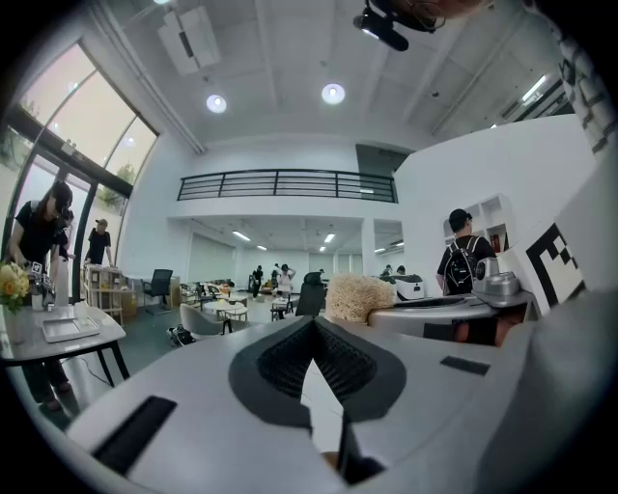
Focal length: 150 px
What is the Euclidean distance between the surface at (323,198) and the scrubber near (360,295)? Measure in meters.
My estimate is 3.43 meters.
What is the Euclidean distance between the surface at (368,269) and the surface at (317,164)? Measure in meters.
My estimate is 3.04 meters.
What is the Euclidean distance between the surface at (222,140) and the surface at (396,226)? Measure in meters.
My estimate is 5.94 meters.
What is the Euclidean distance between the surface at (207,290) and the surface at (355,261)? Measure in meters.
My estimate is 6.01 meters.
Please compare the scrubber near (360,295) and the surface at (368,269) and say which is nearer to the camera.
The scrubber near (360,295), I think.
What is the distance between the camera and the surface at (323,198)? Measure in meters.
3.35 meters, roughly.
